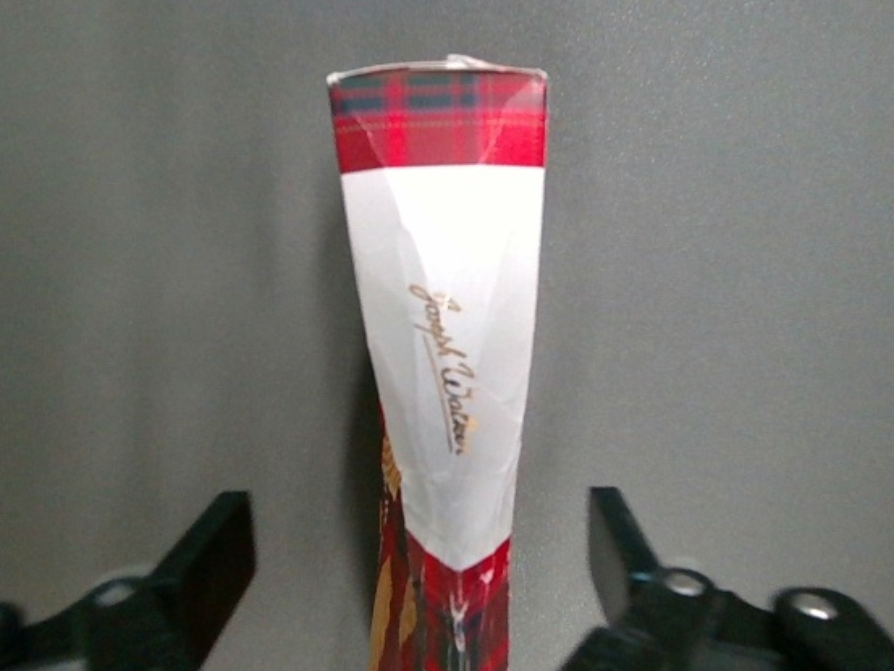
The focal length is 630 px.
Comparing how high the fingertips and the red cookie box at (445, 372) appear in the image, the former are lower.
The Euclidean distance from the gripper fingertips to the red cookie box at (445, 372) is 0.065 m.
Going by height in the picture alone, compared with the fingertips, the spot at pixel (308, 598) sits lower.
